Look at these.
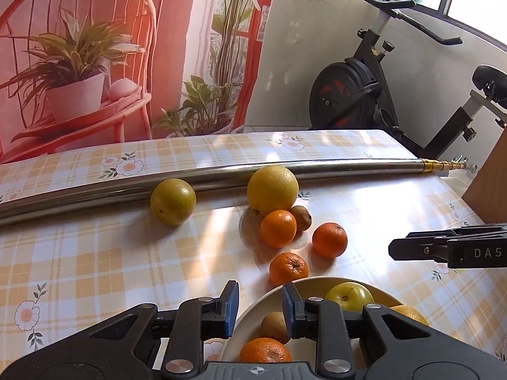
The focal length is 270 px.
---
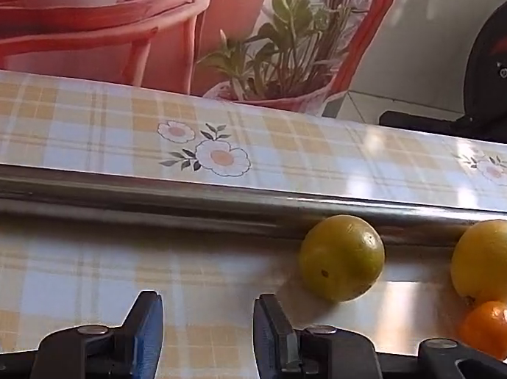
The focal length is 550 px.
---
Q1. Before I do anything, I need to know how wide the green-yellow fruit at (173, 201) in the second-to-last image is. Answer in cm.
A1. 4.6 cm.

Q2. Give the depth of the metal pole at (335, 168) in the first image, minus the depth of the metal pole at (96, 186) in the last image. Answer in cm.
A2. 8.2 cm.

